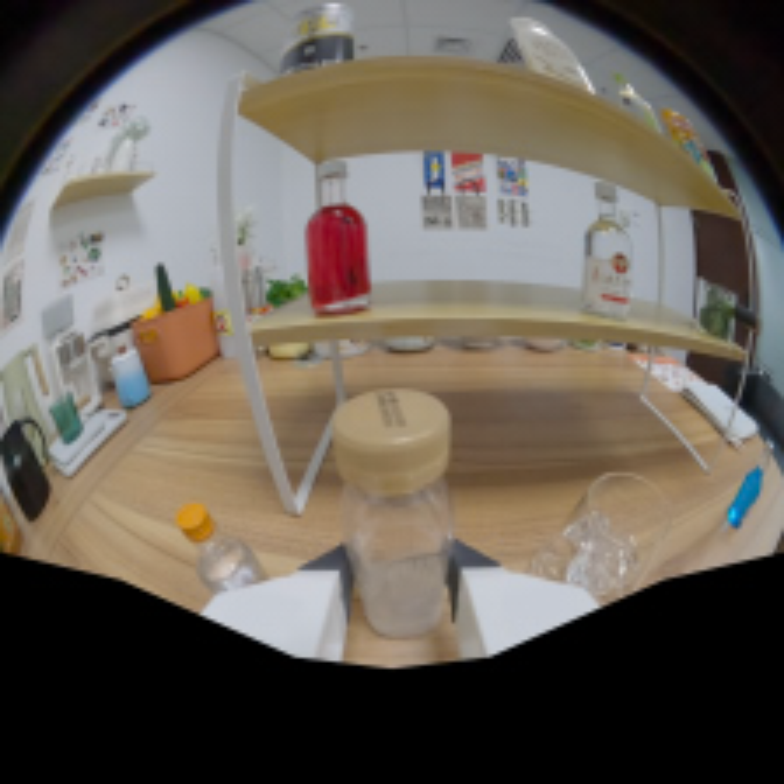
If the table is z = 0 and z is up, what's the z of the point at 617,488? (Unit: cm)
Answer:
6.8 centimetres
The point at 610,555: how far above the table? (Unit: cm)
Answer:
7.0 centimetres
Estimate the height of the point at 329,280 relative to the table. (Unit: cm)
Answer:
18.3 centimetres
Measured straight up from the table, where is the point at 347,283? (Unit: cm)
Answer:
17.9 centimetres
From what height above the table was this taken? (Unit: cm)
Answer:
19.8 centimetres
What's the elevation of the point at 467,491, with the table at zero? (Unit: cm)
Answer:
0.0 centimetres
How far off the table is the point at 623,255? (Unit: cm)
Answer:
20.7 centimetres
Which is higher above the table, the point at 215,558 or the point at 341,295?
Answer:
The point at 341,295
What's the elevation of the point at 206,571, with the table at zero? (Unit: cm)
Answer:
7.2 centimetres
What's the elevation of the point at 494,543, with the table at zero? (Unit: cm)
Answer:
0.0 centimetres
